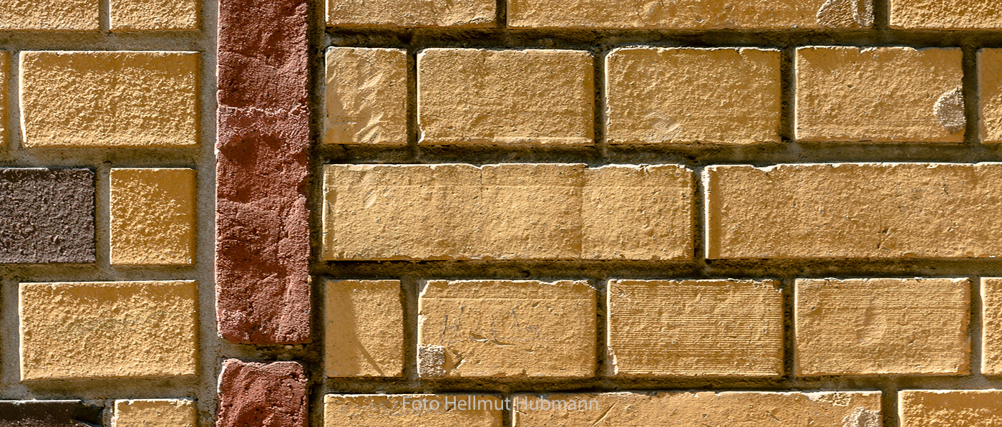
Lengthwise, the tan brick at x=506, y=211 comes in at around 0.246 m.
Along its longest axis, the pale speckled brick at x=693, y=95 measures 0.119 m.
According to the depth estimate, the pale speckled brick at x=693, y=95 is 0.478 m from the camera.
